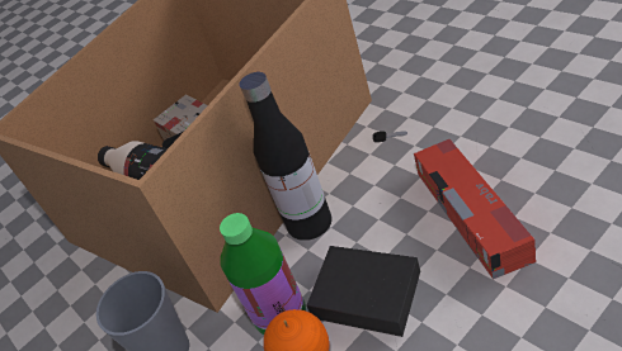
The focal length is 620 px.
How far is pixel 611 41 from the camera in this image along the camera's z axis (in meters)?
0.91

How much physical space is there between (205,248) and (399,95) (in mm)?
402

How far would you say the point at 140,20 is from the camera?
35.87 inches

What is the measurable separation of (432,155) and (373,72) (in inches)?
10.21

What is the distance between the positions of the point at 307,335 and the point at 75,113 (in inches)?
18.39

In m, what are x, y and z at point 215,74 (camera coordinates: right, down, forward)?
(-0.167, -0.178, 1.076)

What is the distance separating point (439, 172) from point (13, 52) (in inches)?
45.14

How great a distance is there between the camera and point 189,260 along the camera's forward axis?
0.68 meters

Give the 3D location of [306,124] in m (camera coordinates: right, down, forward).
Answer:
(-0.006, -0.066, 0.815)

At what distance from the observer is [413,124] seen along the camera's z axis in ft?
2.91

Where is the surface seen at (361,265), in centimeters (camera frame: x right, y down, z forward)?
(5.4, 9.9, 70.7)

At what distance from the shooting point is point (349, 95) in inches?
35.10

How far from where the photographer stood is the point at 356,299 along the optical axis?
2.222ft

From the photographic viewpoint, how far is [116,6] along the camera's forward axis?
145.8 cm

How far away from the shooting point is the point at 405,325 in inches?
26.42

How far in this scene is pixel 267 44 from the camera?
71.6cm
